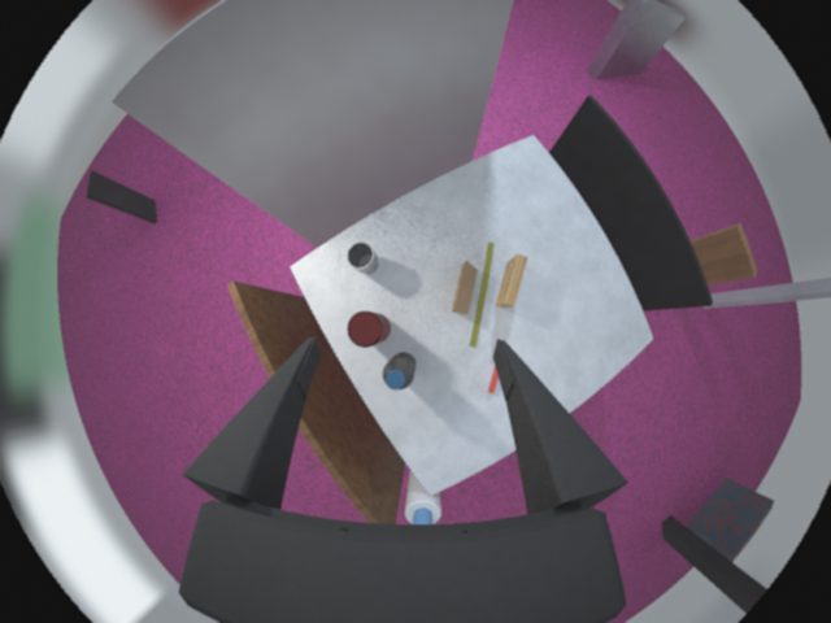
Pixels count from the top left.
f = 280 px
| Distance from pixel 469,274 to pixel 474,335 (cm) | 13 |
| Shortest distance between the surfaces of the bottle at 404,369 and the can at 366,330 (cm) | 4 |
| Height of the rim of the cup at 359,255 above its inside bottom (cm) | 8 |
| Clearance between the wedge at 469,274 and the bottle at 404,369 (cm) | 13 |
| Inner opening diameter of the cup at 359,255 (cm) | 5 |
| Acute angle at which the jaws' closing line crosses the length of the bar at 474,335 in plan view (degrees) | 79 |
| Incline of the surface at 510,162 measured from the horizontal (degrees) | 0 |
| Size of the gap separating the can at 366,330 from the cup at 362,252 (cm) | 8 |
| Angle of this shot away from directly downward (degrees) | 3 |
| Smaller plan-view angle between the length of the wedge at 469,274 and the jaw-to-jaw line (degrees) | 77 |
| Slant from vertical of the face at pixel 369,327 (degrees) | 90 |
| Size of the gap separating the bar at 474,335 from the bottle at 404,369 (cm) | 12 |
